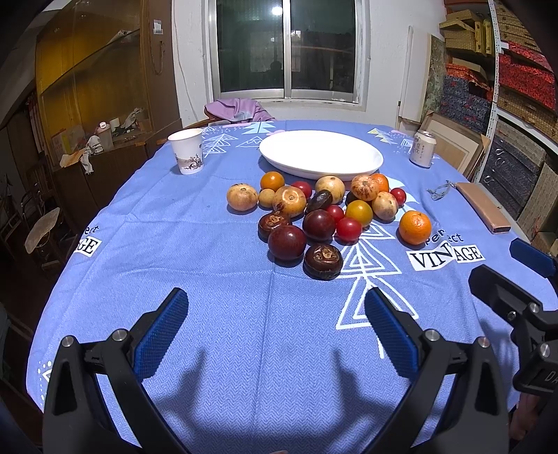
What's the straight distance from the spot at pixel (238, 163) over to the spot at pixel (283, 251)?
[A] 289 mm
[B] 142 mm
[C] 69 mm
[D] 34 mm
A
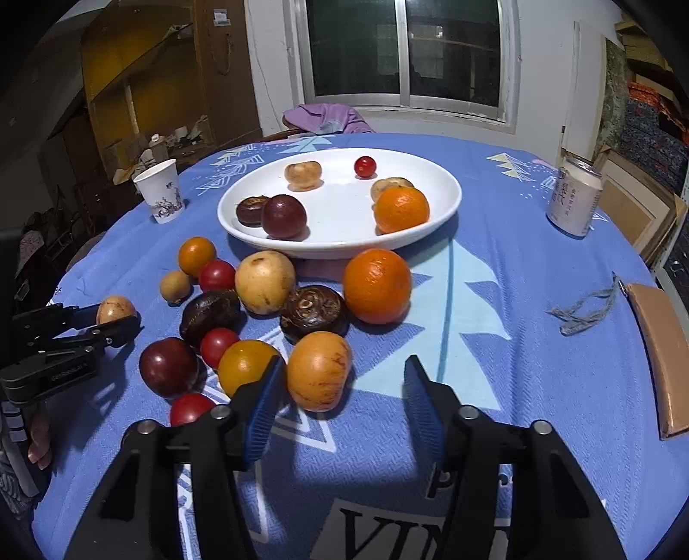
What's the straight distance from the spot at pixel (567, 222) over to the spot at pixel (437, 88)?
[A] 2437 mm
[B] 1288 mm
B
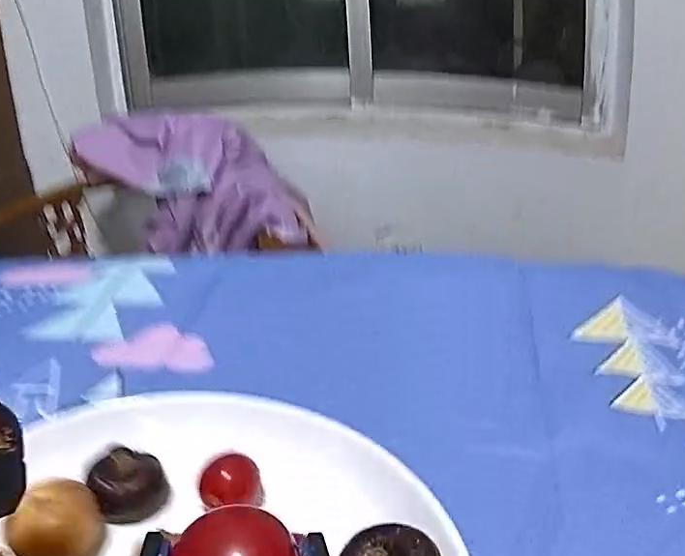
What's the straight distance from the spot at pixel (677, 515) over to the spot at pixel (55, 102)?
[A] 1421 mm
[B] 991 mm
A
